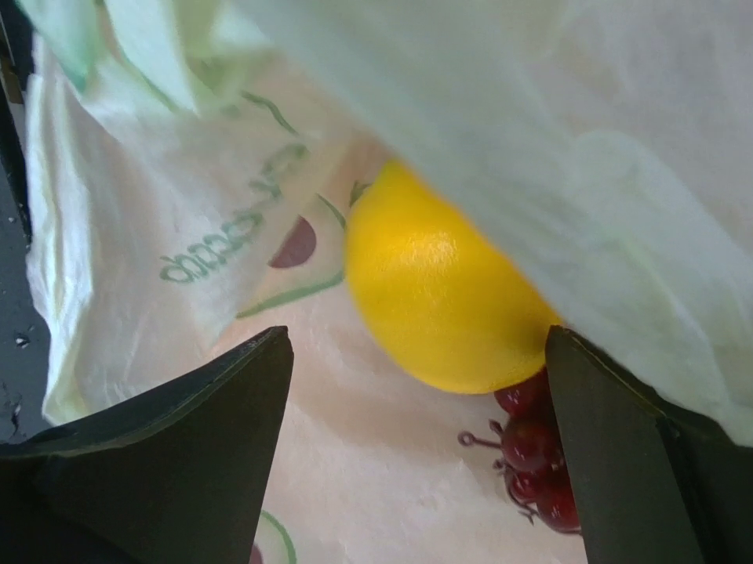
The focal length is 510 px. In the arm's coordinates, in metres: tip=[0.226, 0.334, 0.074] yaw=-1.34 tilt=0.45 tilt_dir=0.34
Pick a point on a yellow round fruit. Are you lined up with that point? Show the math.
Yellow round fruit: at (458, 318)
Going straight down, the gripper lands at: (416, 338)
Offset right in the image ≈ 0.012 m
Offset up in the image ≈ 0.008 m
Image right, in the arm's axes = (cos(yaw), sin(yaw)) = (cos(-1.34), sin(-1.34)) = (0.229, -0.973)
Image up, in the arm's axes = (-sin(yaw), cos(yaw)) = (0.973, 0.229)
Move = offset right × image right + offset up × image up = 0.012 × (0.229, -0.973) + 0.008 × (0.973, 0.229) = (0.011, -0.010) m
Goal = tip + move = (0.226, 0.334) + (0.011, -0.010) = (0.237, 0.324) m
Distance to move = √(0.011² + (-0.010)²) = 0.015 m
Lined up (within 0.02 m)? 0.015 < 0.02, so yes
